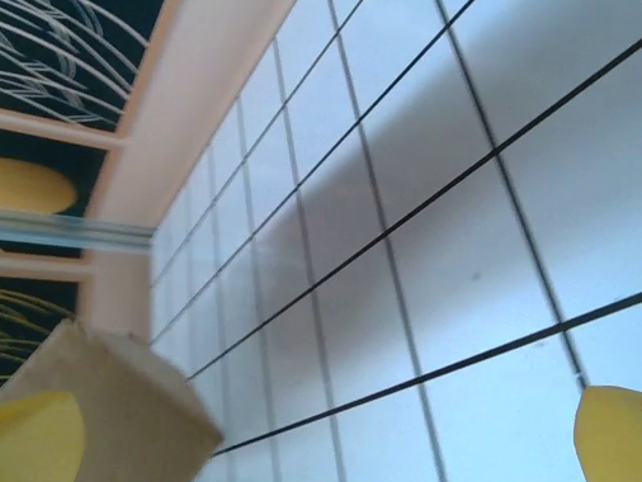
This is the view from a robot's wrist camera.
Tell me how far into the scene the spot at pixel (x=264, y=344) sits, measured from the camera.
~483mm

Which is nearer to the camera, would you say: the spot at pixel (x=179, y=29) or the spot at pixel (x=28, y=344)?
the spot at pixel (x=179, y=29)

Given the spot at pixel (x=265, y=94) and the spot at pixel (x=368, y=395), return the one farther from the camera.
the spot at pixel (x=265, y=94)

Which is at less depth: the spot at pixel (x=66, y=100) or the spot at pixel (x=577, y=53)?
the spot at pixel (x=577, y=53)

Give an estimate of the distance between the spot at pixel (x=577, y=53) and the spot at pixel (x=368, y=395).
~239mm

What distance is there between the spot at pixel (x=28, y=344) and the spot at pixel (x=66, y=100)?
~405mm

